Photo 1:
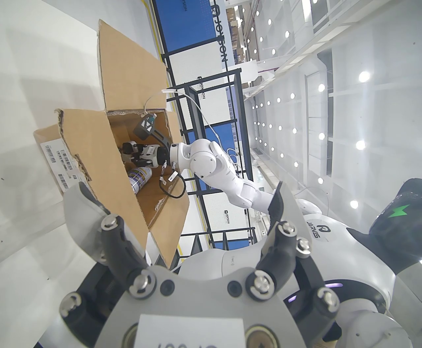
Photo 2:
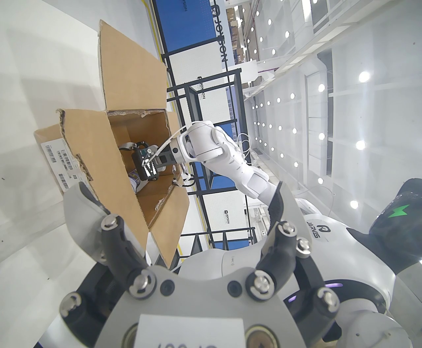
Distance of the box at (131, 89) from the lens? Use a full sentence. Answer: From the lens, the box at (131, 89) is about 29 cm away.
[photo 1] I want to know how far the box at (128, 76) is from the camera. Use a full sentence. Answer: The range from the camera to the box at (128, 76) is 27 cm.
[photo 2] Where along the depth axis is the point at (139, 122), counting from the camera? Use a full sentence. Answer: The camera sees the point at (139, 122) at a depth of 53 cm.
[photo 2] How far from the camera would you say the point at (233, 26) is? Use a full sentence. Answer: Along the camera's viewing axis, the point at (233, 26) is 400 cm out.
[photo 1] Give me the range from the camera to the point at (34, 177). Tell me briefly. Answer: The camera depth at the point at (34, 177) is 26 cm.
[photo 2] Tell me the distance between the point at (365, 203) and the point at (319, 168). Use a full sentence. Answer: Taking depth into account, the point at (365, 203) and the point at (319, 168) are 146 cm apart.
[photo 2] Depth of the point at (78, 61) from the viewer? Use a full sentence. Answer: Measured from the camera, the point at (78, 61) is 37 cm away.
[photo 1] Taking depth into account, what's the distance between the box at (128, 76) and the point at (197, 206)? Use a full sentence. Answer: The real-world distance between the box at (128, 76) and the point at (197, 206) is approximately 358 cm.
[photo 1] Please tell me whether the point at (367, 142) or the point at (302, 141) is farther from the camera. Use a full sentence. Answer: Looking at the point at (367, 142) and the point at (302, 141), the one further back is the point at (302, 141).
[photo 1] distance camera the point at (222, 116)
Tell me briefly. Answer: The camera depth at the point at (222, 116) is 314 cm.
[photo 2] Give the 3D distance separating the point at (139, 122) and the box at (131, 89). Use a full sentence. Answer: Taking depth into account, the point at (139, 122) and the box at (131, 89) are 25 cm apart.
